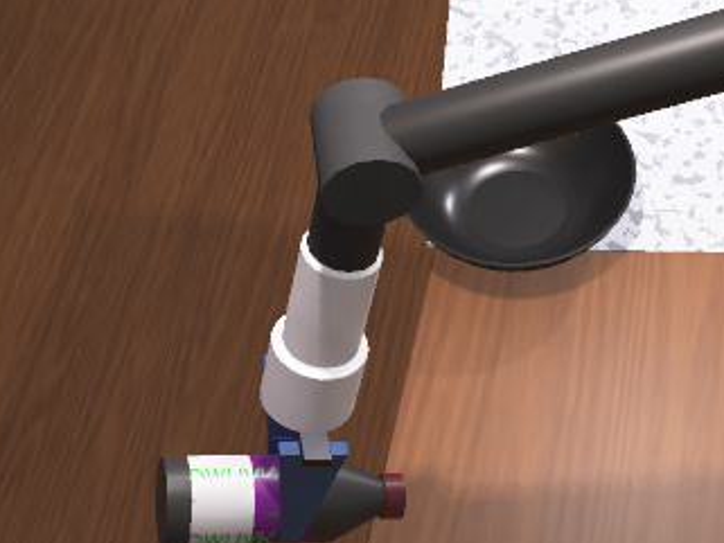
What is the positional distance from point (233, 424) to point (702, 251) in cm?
114.3

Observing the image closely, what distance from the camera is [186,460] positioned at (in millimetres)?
1109

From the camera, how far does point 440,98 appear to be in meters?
0.904

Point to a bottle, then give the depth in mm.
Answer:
(251,501), 1100 mm

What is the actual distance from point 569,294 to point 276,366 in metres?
0.374

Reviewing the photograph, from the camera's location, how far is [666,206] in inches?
54.08

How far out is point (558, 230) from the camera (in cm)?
136.4

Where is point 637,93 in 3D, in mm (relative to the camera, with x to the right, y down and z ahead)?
(138, -89, 870)

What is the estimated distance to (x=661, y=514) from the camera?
1.214m

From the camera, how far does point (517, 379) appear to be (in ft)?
4.238

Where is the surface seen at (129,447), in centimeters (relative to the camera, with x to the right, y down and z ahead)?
(-31.0, 23.5, 237.3)

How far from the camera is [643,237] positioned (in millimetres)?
1357

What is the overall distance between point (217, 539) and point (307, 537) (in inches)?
2.26

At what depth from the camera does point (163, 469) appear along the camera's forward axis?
110.8cm
